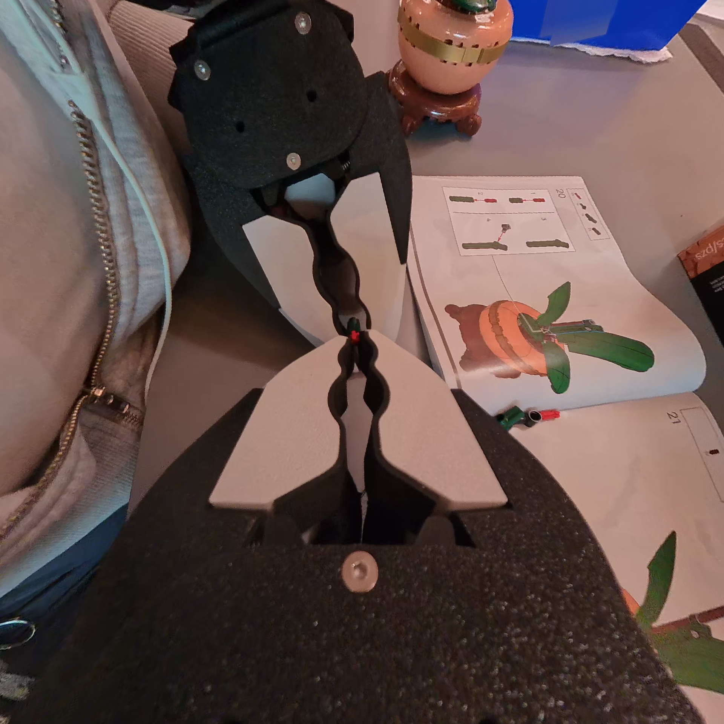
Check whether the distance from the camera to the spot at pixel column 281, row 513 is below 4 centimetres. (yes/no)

No.

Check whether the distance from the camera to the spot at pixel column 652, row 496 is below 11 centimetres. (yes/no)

No.

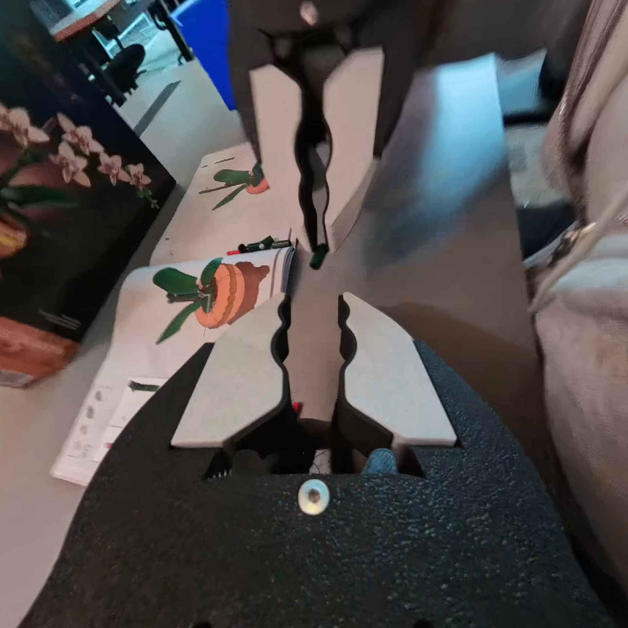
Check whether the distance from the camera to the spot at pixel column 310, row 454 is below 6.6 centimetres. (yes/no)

No.

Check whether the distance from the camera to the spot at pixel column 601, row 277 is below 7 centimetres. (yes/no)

No.

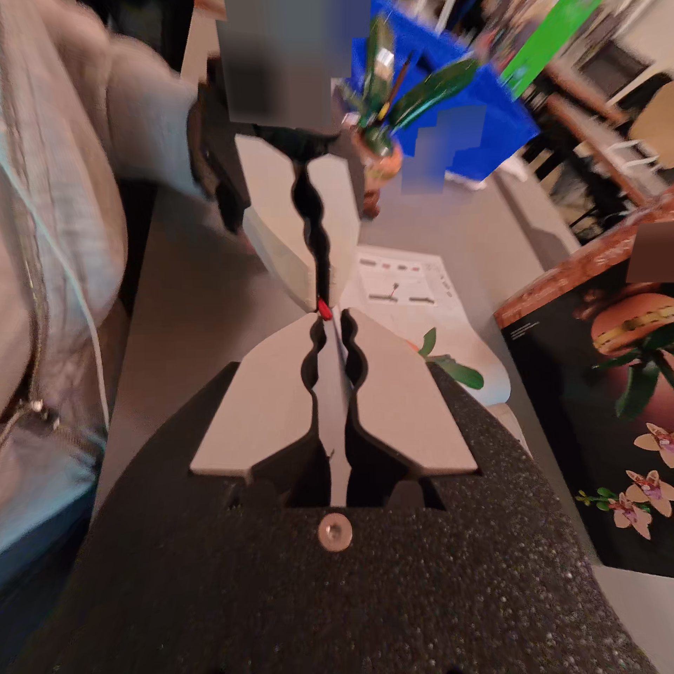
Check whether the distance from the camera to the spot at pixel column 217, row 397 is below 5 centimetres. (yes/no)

No.

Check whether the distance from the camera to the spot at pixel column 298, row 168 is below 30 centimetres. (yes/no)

Yes.

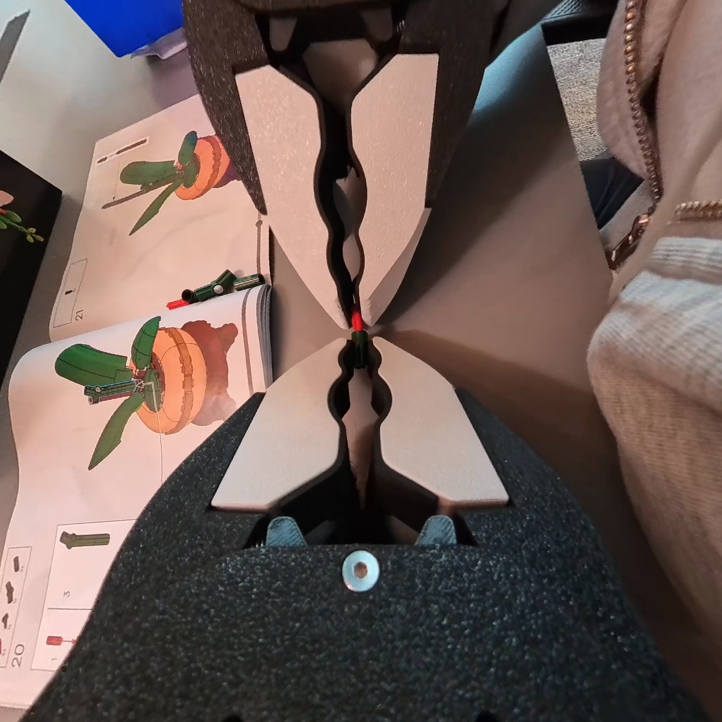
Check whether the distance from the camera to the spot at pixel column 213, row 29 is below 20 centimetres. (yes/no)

Yes.

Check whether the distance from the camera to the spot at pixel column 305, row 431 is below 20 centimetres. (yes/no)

Yes.

